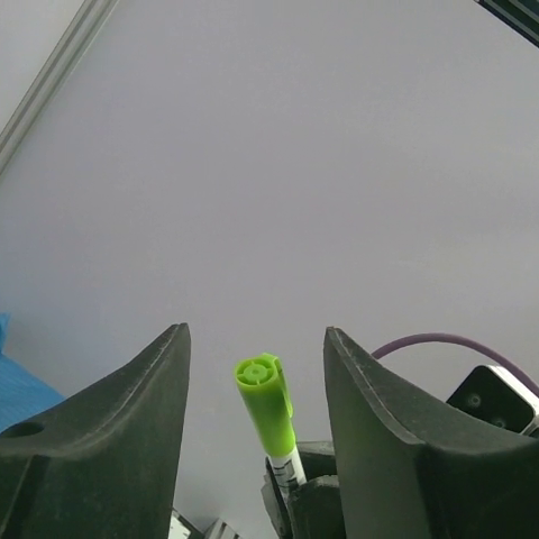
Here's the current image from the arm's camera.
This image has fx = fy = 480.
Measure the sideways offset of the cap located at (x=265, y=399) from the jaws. right: 0.2 cm
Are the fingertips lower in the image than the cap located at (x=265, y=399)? no
